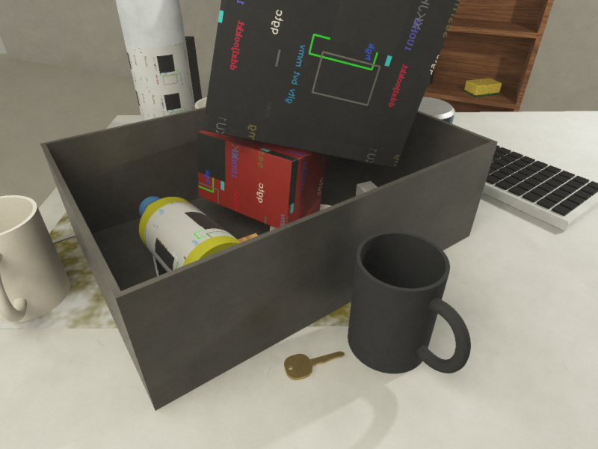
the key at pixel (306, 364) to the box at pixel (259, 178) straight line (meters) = 0.190
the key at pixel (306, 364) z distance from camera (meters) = 0.350
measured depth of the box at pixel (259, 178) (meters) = 0.434
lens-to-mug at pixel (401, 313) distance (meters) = 0.304
